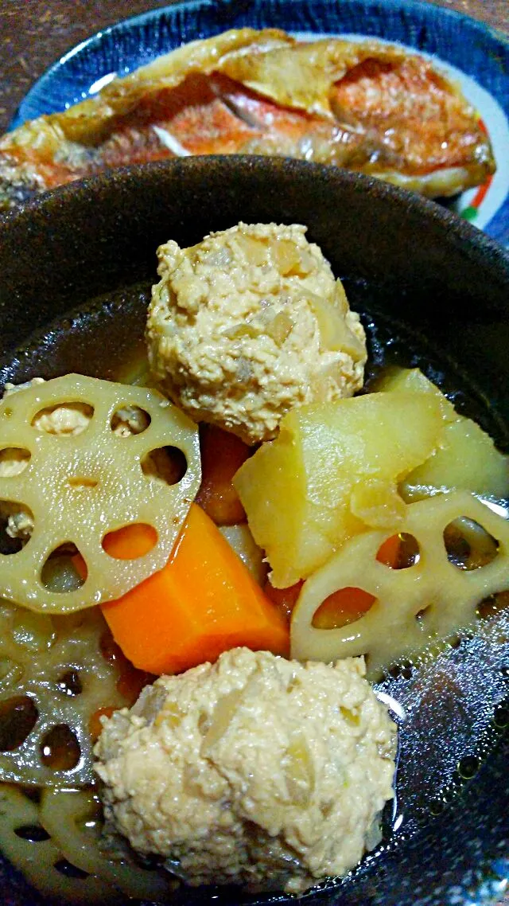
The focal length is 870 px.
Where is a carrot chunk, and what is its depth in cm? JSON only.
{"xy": [192, 603], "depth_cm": 16.1}
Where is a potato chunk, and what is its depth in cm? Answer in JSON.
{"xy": [333, 474], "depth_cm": 16.2}
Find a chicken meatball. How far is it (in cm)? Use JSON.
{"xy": [250, 770], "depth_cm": 14.3}
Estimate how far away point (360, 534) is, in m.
0.161
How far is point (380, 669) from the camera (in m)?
0.173
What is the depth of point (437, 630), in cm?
17.6
